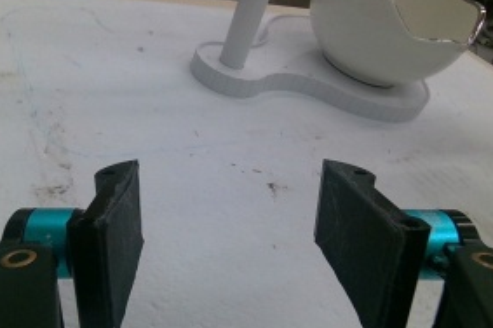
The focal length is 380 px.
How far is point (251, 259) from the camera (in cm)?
18.2
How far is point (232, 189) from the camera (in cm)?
21.2
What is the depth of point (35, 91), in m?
0.226
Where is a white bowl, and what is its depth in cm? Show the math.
Location: (396, 25)
Endpoints: (314, 32), (478, 32)
Apparent size = 478 - 314 = 164 px
Real size ≈ 12.7 cm
Depth = focal length * real size / apparent size = 380 * 12.7 / 164 = 29.4 cm
